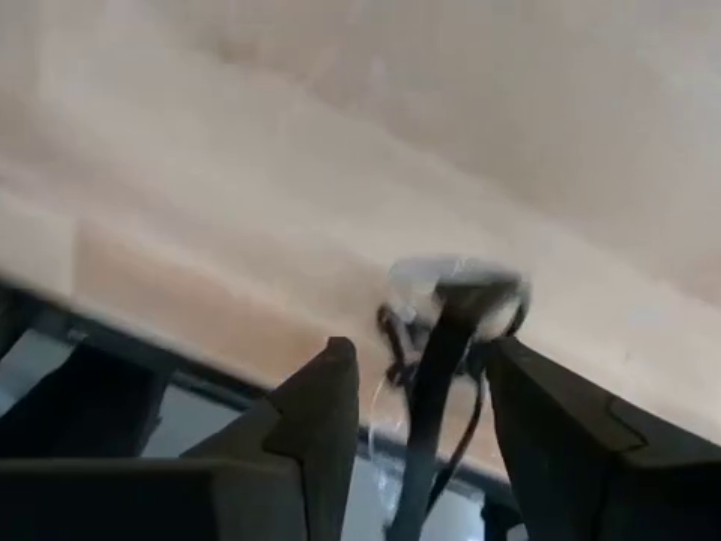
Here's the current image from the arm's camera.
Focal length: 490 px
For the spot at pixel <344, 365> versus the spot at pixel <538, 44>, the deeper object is the spot at pixel <538, 44>.
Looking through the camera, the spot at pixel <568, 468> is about 6.7 centimeters away.
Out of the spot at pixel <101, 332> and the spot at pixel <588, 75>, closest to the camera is the spot at pixel <588, 75>.
